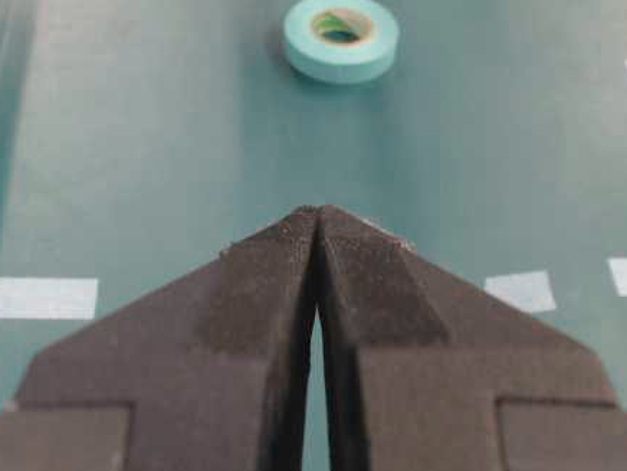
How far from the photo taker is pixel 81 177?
1.163 ft

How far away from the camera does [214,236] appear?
1.118ft

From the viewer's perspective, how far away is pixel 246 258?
0.397 ft

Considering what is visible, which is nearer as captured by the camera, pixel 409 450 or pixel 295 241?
pixel 409 450

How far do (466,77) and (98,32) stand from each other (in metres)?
0.168

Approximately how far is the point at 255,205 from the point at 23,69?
0.413 feet

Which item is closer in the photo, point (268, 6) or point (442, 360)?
point (442, 360)

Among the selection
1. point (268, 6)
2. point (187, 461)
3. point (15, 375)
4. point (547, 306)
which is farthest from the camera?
point (268, 6)

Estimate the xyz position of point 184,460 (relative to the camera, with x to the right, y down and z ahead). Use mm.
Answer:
(-10, 17, 71)

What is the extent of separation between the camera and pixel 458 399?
3.03 inches

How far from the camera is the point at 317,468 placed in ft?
0.923

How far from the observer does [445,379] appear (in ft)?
0.259

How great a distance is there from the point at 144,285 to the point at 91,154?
69mm

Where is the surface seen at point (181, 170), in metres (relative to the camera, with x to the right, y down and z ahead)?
(-0.052, -0.026, 0.361)

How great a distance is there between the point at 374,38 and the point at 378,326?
0.326 m

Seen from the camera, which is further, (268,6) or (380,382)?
(268,6)

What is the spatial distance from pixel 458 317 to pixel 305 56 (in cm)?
31.5

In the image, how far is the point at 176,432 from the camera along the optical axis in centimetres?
7.3

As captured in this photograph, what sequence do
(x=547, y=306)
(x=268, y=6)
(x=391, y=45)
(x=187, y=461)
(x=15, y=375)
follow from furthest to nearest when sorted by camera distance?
(x=268, y=6) > (x=391, y=45) > (x=547, y=306) > (x=15, y=375) > (x=187, y=461)

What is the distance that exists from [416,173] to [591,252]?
7.4 centimetres

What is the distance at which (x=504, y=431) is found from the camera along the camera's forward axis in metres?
0.074

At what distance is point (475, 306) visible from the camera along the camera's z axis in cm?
9.9

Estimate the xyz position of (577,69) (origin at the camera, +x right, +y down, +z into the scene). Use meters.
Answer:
(0.121, -0.076, 0.419)
